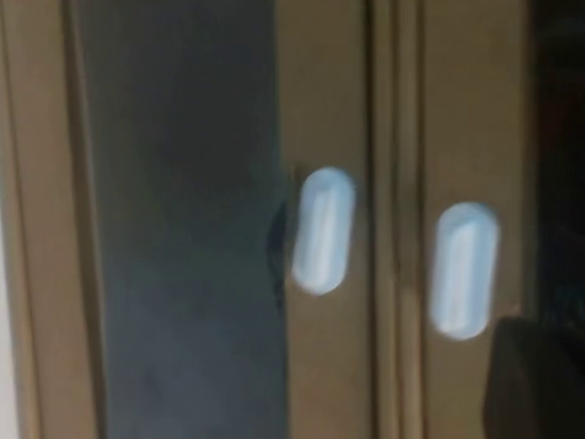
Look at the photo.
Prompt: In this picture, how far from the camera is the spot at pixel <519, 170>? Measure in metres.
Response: about 0.201 metres

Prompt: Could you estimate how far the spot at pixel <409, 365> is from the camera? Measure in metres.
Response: about 0.218 metres

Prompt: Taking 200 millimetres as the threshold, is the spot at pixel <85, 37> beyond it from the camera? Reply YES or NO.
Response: YES

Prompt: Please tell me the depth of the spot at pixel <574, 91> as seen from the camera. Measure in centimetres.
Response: about 19.4 centimetres

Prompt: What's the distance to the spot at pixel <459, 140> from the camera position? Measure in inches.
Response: about 8.0 inches

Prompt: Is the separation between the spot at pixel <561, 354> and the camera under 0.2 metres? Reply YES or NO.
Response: YES

